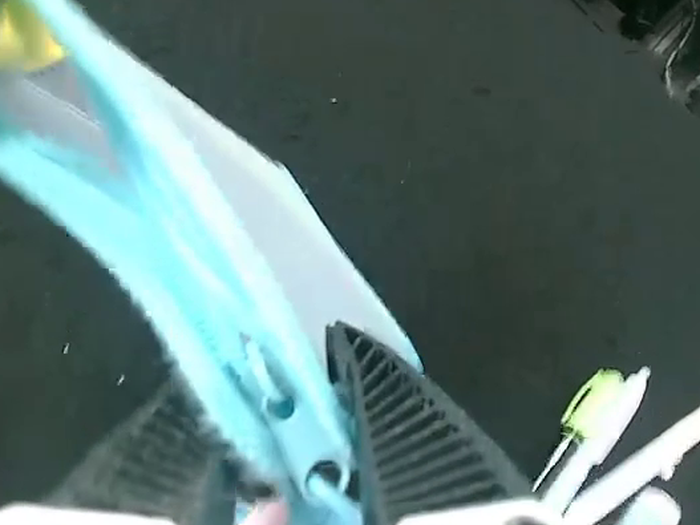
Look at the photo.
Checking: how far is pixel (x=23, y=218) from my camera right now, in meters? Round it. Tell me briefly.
In camera coordinates, pixel (x=23, y=218) has a depth of 0.27m.
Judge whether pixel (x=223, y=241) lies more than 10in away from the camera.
nope
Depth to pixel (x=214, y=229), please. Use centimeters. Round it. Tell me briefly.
The distance between the lens and pixel (x=214, y=229) is 11cm.
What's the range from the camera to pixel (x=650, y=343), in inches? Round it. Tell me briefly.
Along the camera's viewing axis, pixel (x=650, y=343) is 14in out.
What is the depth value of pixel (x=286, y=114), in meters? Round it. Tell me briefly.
The depth of pixel (x=286, y=114) is 0.33m.
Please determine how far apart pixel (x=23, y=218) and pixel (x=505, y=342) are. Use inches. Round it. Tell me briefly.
A string stretched from pixel (x=23, y=218) to pixel (x=505, y=342) would measure 10in.
